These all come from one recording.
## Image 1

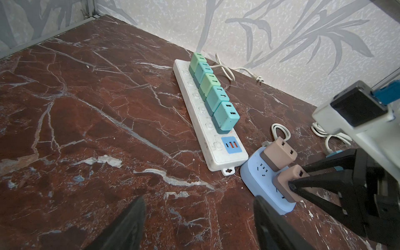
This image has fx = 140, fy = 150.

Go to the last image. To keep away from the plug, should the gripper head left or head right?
left

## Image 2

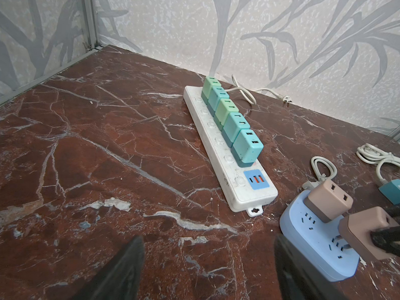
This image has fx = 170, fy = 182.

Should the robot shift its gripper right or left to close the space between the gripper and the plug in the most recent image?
right

